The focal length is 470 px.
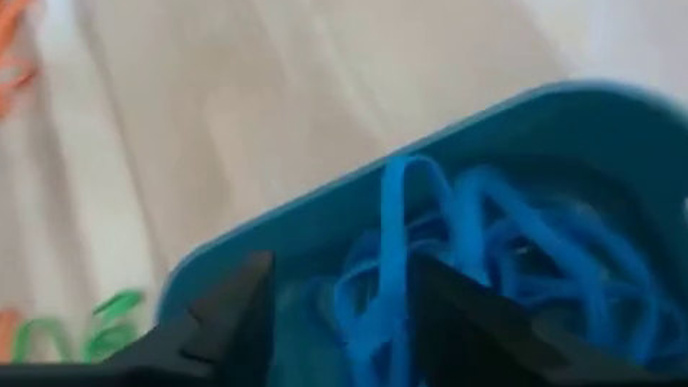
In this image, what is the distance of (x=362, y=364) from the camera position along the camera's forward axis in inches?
5.83

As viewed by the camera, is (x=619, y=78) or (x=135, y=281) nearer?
(x=619, y=78)

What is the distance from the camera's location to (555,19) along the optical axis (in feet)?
0.575

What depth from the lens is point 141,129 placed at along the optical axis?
0.239 m

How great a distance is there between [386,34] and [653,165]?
114 millimetres

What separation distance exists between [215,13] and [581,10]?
164 millimetres

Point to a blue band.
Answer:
[394, 265]

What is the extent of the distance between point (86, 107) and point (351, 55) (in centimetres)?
16.1

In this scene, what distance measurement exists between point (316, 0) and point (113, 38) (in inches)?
5.04

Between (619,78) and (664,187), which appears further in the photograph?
(619,78)

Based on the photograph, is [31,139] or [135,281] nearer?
[135,281]

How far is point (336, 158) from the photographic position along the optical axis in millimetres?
197

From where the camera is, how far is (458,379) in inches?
3.22

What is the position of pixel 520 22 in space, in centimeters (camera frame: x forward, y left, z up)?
(18.0, -6.5, 6.4)

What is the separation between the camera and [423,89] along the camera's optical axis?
189mm

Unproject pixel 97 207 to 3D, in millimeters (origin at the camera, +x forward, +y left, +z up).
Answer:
(241, 133, -8)

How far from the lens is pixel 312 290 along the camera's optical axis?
7.25 inches

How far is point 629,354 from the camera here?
13.7 cm
